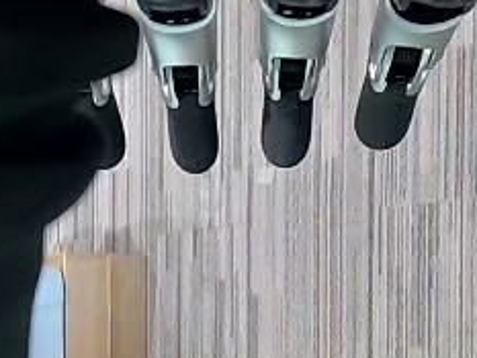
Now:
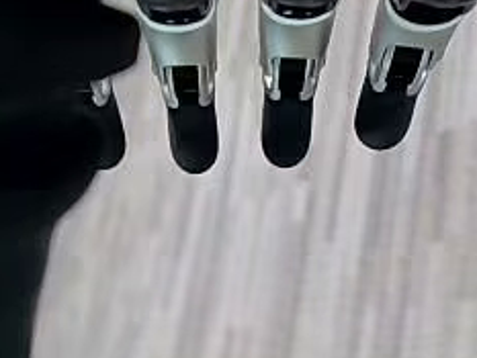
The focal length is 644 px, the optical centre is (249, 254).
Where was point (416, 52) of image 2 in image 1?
on the gripper
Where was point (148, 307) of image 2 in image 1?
hidden
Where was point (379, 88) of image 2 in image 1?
on the gripper
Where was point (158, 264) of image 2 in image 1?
hidden
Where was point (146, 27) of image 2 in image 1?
on the gripper
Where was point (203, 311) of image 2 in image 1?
hidden
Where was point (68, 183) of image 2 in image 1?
on the gripper
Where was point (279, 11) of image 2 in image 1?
on the gripper
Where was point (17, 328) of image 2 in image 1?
on the gripper
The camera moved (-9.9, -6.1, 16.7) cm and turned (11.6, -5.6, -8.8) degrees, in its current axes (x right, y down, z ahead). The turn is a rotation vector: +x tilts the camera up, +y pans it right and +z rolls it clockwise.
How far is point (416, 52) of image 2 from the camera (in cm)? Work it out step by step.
In image 1: it moves with the camera, so can't triangulate
Estimated depth: about 14.3 cm
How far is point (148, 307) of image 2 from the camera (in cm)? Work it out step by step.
In image 1: hidden, so can't triangulate
Estimated depth: about 139.3 cm
